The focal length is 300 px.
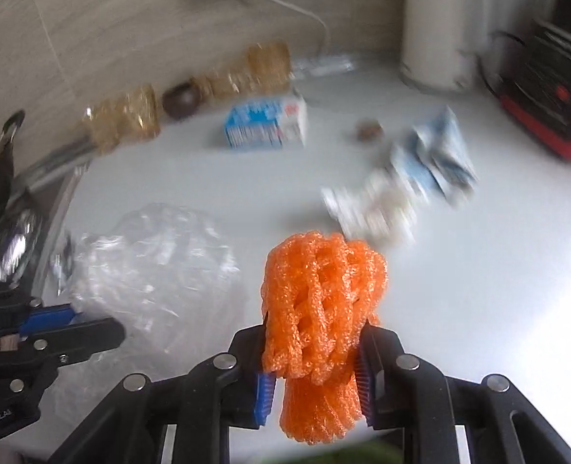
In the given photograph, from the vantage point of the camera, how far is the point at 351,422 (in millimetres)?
99

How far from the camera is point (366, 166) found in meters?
0.347

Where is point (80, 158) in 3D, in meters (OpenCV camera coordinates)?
(-0.445, -0.154, 0.524)

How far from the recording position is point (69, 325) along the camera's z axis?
113 mm

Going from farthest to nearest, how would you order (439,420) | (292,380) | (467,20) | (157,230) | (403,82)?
(403,82)
(467,20)
(157,230)
(292,380)
(439,420)

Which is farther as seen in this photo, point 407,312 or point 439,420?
point 407,312

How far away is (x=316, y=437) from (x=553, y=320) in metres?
0.246

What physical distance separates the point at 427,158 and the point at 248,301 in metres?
0.248

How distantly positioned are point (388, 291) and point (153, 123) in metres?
0.480

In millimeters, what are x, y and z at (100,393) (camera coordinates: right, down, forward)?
(-182, 152, 217)

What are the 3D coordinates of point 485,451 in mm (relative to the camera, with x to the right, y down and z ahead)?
(46, 53, 45)

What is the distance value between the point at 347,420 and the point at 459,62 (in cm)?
52.9

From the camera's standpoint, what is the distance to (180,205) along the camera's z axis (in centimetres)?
35.7

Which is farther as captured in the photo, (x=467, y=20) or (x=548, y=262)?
(x=467, y=20)

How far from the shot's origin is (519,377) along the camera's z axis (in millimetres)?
165

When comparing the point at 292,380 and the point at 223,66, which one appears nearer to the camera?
the point at 292,380

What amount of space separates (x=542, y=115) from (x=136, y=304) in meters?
0.524

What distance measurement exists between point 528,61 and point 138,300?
0.562 m

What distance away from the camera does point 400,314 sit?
0.743 feet

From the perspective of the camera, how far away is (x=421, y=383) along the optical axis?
0.065 m

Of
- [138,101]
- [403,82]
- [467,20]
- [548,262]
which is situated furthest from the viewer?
[403,82]

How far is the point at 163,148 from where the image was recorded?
1.520 feet

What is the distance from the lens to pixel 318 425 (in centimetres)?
9.5
